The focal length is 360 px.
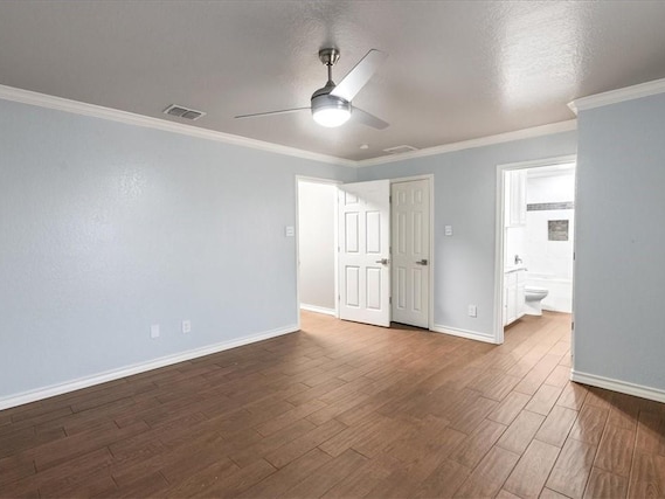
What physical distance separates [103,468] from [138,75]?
2.54 meters

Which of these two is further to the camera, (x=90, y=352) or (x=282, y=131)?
(x=282, y=131)

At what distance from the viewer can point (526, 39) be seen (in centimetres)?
213

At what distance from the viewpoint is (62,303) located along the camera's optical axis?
2957 millimetres

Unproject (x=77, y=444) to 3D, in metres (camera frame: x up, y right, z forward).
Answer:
(-1.27, -1.65, 2.28)

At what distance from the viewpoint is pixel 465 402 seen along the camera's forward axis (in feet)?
9.34

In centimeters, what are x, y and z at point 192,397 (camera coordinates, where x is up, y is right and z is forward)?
(-123, -116, 293)

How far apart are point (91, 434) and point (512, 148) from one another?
4701 mm

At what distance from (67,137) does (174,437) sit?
8.46 feet

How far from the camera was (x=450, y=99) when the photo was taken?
3.06 m

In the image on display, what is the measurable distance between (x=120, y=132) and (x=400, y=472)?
3531mm

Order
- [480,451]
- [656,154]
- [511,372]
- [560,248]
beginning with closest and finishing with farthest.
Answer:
[480,451] < [656,154] < [511,372] < [560,248]

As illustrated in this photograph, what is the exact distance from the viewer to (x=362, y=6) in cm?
177

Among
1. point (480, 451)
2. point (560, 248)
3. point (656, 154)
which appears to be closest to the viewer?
point (480, 451)

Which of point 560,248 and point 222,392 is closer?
point 222,392

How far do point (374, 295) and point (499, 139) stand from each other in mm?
2513

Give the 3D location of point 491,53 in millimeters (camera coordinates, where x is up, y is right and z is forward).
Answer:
(1233, 995, 2278)

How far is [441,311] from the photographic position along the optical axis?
4.79 meters

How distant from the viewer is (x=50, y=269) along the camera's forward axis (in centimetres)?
289

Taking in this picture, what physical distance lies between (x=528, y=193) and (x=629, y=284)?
3776 millimetres

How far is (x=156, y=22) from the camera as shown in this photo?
74.3 inches

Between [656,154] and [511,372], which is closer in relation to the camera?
[656,154]

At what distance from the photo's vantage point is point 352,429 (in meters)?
2.46
